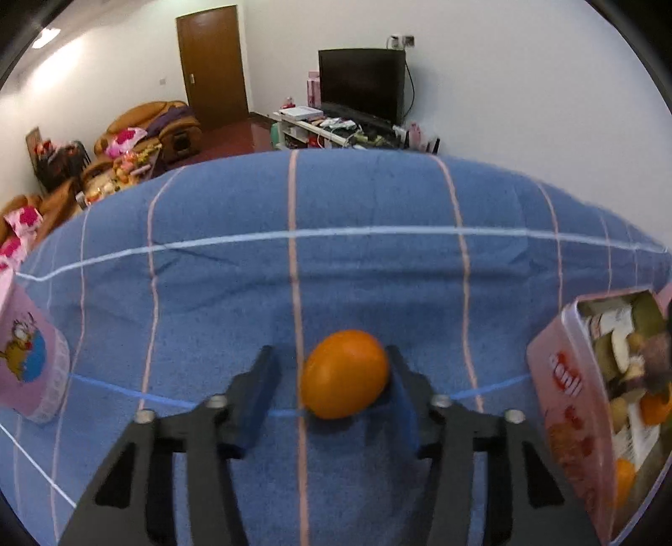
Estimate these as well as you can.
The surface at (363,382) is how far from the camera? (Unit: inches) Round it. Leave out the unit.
4

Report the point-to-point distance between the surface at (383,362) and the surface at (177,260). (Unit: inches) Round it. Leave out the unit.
5

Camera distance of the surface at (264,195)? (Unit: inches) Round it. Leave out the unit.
5

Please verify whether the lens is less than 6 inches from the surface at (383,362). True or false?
true

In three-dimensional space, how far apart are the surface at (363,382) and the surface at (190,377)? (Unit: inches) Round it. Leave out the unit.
3

